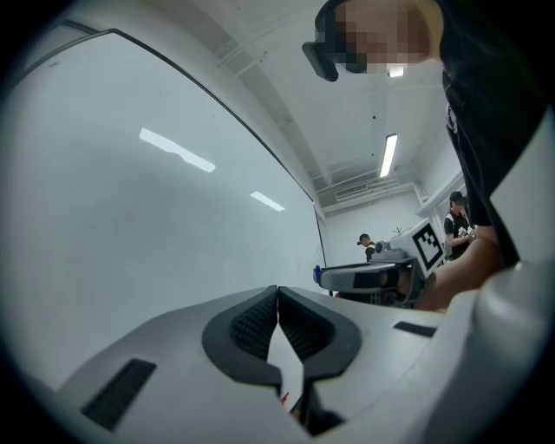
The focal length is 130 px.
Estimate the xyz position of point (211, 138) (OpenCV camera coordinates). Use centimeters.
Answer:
(-14.2, -17.8, 23.3)

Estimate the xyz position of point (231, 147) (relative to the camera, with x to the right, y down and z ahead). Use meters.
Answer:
(-0.114, -0.182, 0.286)

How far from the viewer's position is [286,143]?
2.279 metres

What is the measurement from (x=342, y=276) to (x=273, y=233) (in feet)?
0.754

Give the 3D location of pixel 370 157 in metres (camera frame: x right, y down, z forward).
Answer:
(2.366, -1.646, 2.726)

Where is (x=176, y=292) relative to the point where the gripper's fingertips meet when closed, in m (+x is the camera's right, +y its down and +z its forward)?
(-0.132, 0.033, 0.015)

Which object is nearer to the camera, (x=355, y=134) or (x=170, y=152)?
(x=170, y=152)

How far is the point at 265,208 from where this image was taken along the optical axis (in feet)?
1.166

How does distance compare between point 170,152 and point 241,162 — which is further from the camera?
point 241,162

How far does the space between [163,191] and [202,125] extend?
0.180 m

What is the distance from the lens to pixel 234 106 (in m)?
1.005

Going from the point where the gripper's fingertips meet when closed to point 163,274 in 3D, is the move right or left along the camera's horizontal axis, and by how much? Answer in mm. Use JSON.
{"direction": "left", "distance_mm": 143}

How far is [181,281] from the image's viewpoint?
0.135 meters

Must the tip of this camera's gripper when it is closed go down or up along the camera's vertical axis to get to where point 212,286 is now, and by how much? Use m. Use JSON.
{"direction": "down", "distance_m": 0.042}

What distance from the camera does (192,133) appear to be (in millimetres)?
193

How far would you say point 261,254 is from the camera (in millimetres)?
289

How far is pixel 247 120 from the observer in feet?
3.843

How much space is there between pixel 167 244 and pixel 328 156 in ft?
10.732

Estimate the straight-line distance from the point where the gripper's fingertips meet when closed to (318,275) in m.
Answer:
0.077

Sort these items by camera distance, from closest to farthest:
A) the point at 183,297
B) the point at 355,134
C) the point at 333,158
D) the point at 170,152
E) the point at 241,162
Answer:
the point at 183,297, the point at 170,152, the point at 241,162, the point at 355,134, the point at 333,158

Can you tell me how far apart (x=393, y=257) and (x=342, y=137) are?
2971mm

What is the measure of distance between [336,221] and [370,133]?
8.828ft

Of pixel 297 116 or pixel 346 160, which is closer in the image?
pixel 297 116

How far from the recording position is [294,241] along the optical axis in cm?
46.7

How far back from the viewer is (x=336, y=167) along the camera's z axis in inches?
121.59

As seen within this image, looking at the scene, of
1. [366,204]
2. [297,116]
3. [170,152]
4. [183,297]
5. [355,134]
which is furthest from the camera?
[366,204]

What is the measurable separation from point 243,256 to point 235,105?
4.971 feet
